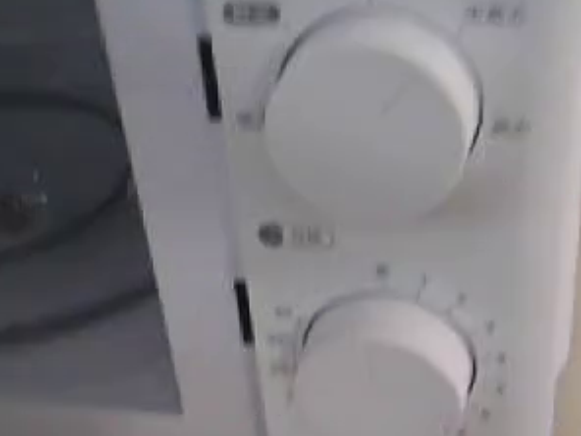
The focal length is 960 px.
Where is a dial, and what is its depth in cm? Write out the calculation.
Location: (373, 114)
Opposite edges: (292, 56), (455, 186)
Size in pixels = √((455 - 292)² + (186 - 56)²) = 208 px
Real size ≈ 4.3 cm
Distance from the camera = focal length · real size / size in pixels = 960 · 4.3 / 208 = 19.8 cm
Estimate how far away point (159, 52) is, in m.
0.25
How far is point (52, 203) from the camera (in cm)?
49.3
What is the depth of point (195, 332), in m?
0.31
